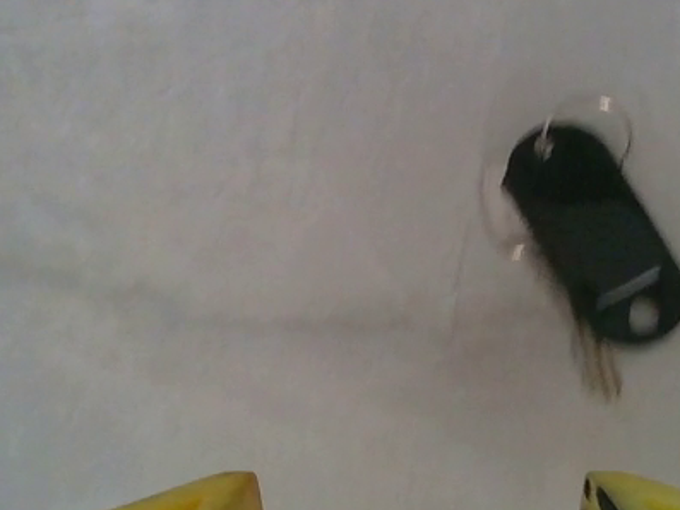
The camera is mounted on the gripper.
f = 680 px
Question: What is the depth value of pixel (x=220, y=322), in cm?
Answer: 15.1 centimetres.

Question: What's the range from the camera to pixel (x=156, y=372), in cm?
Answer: 15.3 centimetres.

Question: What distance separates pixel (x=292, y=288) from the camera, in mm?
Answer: 147 millimetres.

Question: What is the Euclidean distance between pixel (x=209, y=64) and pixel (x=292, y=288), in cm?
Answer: 5.5 centimetres.

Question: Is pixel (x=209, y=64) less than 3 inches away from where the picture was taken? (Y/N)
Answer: N.

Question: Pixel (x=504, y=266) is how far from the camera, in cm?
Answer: 13.7 centimetres.

